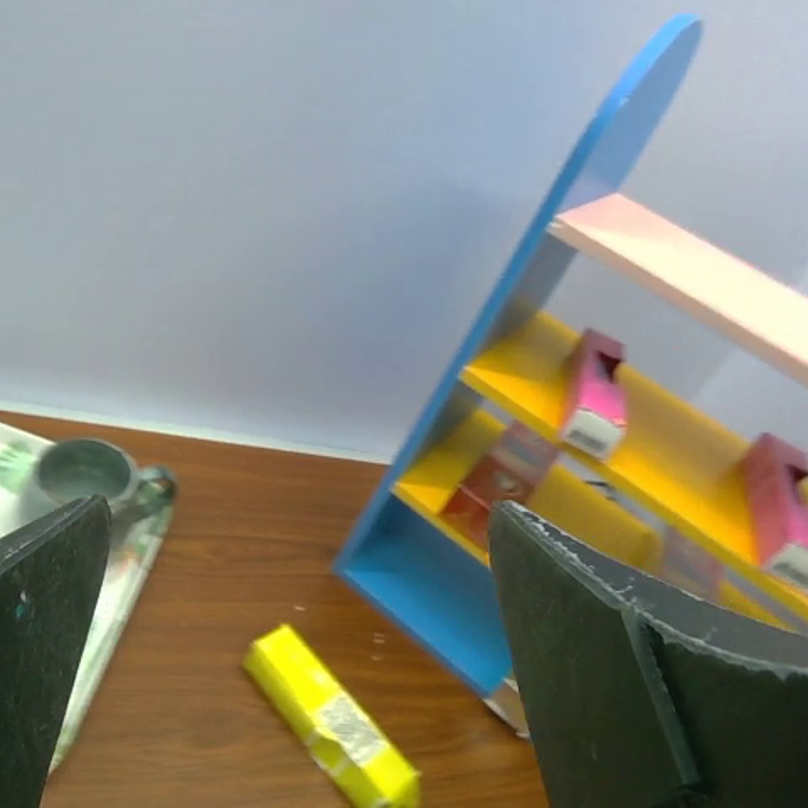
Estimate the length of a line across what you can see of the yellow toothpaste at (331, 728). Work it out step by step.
Actual size: about 5.3 cm
Edge pixels: (306, 750), (359, 705)
Size in the image = sqrt((359 - 306)^2 + (750 - 705)^2) = 70 px
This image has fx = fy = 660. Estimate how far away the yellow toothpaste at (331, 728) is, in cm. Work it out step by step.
Distance from the camera = focal length * actual size / size in the image = 660 * 5.3 / 70 = 50.0 cm
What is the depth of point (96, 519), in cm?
14.0
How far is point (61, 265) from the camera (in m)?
0.624
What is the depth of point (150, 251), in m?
0.631
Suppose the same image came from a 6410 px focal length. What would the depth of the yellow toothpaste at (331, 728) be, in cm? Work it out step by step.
Distance from the camera = focal length * actual size / size in the image = 6410 * 5.3 / 70 = 485.3 cm
